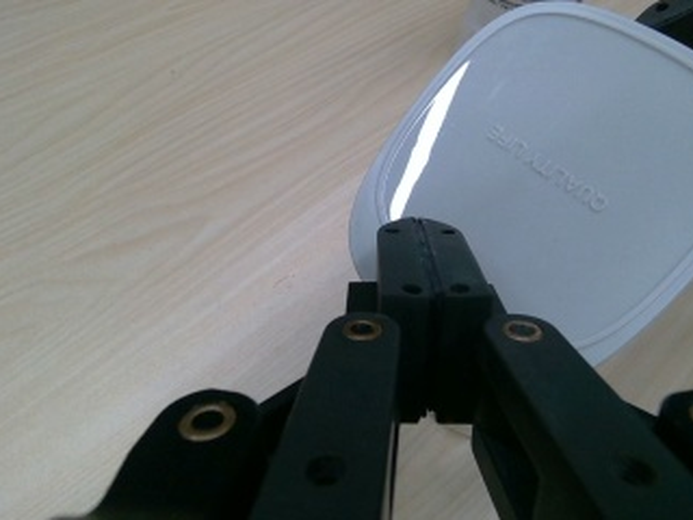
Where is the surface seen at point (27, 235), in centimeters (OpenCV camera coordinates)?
(-16.9, -1.3, 26.3)

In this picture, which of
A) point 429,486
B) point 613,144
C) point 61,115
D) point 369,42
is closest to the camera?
point 613,144

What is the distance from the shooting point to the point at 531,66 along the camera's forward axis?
0.380 ft

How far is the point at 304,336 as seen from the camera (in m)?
0.228

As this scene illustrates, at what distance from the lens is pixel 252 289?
0.793 feet

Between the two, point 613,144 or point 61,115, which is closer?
point 613,144

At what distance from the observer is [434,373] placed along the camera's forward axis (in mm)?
86

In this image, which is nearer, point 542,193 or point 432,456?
point 542,193

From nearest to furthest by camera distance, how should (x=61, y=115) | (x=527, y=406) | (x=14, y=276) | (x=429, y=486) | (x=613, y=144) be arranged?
(x=527, y=406), (x=613, y=144), (x=429, y=486), (x=14, y=276), (x=61, y=115)

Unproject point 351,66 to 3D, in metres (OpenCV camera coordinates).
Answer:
(0.004, -0.137, 0.333)

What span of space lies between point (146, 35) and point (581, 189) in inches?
13.86

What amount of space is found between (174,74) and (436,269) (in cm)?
30.2

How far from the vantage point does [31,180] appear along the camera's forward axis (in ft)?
0.926

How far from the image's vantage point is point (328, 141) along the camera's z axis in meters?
0.294

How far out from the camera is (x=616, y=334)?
0.308 feet

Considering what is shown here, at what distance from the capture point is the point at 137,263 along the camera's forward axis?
0.826 ft

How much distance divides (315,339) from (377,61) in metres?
0.213

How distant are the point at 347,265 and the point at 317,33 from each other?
0.203m

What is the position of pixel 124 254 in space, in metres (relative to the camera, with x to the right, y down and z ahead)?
(-0.115, -0.003, 0.255)

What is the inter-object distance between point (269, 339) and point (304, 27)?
0.250 meters

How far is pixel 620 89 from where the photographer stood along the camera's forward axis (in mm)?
101

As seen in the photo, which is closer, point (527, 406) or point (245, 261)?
point (527, 406)

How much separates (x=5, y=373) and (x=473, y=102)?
0.758ft
